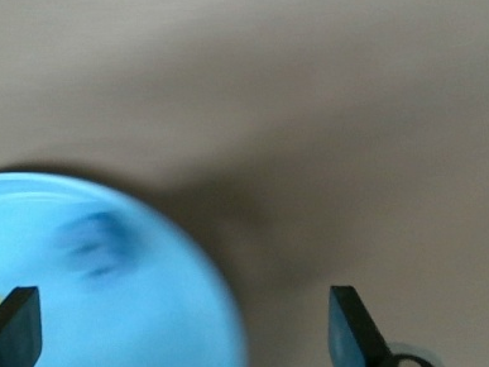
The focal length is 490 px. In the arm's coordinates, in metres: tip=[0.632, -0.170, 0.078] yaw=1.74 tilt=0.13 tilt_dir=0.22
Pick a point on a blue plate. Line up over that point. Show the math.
Blue plate: pixel (163, 335)
Where the gripper would land: (195, 198)
Error right in the image ≈ -0.018 m
Error up in the image ≈ -0.072 m
Image right, in the arm's axes = (cos(yaw), sin(yaw)) = (cos(1.74), sin(1.74)) = (-0.168, 0.986)
Image up, in the arm's axes = (-sin(yaw), cos(yaw)) = (-0.986, -0.168)
Move = error right · image right + error up · image up = -0.018 · (-0.168, 0.986) + (-0.072) · (-0.986, -0.168) = (0.074, -0.006) m
New position = tip + move = (0.632, -0.170) + (0.074, -0.006) = (0.706, -0.176) m
Distance to move = √(0.074² + (-0.006)²) = 0.074 m
Lined up already (within 0.02 m)? 0.074 ≥ 0.02, so no
